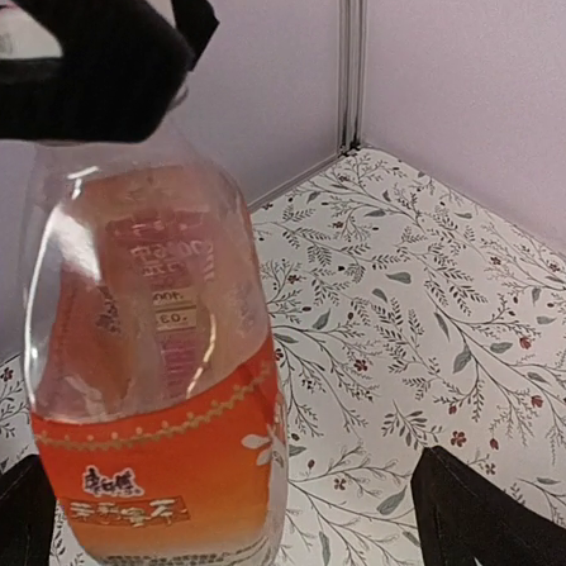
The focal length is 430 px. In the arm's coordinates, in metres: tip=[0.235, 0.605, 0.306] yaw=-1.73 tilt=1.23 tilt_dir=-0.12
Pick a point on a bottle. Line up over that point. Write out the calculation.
Bottle: at (157, 402)
Going straight down, the gripper lands at: (234, 480)
Gap right in the image ≈ -0.006 m
Gap up in the image ≈ -0.001 m
Image right, in the arm's axes = (cos(yaw), sin(yaw)) = (cos(-1.73), sin(-1.73)) = (-0.159, -0.987)
Image up, in the arm's axes = (-sin(yaw), cos(yaw)) = (0.987, -0.159)
Move = gap right × image right + gap up × image up = -0.006 × (-0.159, -0.987) + (-0.001) × (0.987, -0.159) = (0.000, 0.006) m
Target = tip + move = (0.235, 0.605) + (0.000, 0.006) = (0.235, 0.611) m
Length of the move = √(0.000² + 0.006²) = 0.006 m
Already lined up (within 0.02 m)? 0.006 < 0.02, so yes
